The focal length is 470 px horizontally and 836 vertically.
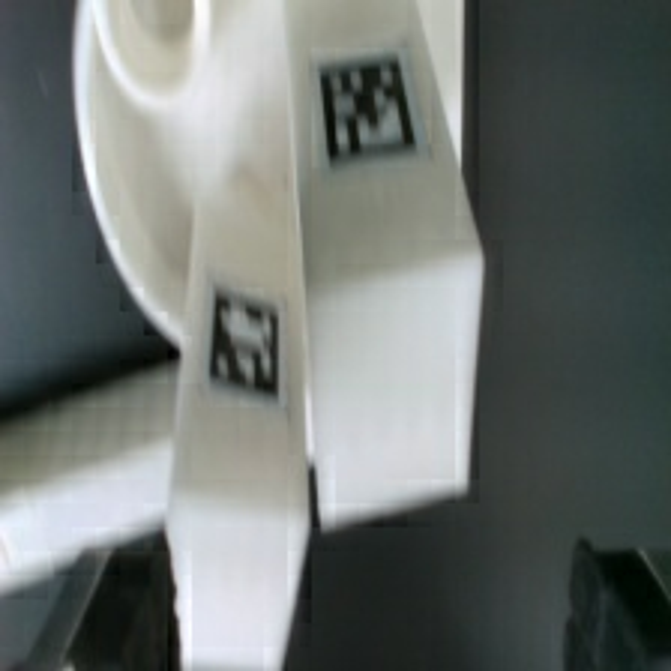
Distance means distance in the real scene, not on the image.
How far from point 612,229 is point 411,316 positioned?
0.18 metres

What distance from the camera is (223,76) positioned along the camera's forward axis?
16.9 cm

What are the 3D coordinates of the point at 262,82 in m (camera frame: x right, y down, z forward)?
(-0.028, -0.051, 0.172)

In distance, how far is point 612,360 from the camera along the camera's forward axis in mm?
254

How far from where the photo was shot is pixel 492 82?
196mm

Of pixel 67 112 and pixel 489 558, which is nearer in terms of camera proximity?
pixel 67 112

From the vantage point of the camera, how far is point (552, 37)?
0.638 feet

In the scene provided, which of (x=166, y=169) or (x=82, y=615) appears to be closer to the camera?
(x=82, y=615)

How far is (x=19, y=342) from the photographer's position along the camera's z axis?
192 millimetres

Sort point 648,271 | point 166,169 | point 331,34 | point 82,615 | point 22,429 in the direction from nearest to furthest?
1. point 82,615
2. point 331,34
3. point 166,169
4. point 22,429
5. point 648,271

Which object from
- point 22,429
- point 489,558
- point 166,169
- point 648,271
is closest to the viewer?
point 166,169

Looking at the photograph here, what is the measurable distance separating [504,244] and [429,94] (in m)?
0.12

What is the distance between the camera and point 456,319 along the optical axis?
0.320 feet

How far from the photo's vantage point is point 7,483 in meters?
0.18

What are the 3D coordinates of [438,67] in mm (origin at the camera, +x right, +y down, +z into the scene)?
(33, -50, 160)

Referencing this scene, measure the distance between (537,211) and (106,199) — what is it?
179mm

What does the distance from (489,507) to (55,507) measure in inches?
8.45

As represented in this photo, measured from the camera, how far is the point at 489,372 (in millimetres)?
242

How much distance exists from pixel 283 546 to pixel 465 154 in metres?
0.13

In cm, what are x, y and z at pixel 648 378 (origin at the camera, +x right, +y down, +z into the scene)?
(17.1, 1.5, 26.3)

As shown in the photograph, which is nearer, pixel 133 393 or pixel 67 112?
pixel 67 112

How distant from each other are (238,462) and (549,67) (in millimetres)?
158

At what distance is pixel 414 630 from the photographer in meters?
0.29
